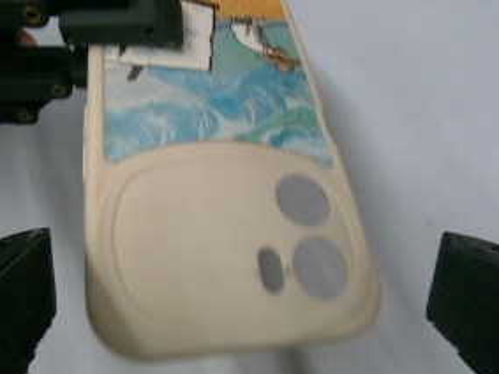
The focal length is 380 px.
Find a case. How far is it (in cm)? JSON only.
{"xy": [217, 256], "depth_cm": 10.2}
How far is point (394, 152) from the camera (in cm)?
19.7
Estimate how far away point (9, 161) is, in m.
0.26
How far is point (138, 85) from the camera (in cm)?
12.1
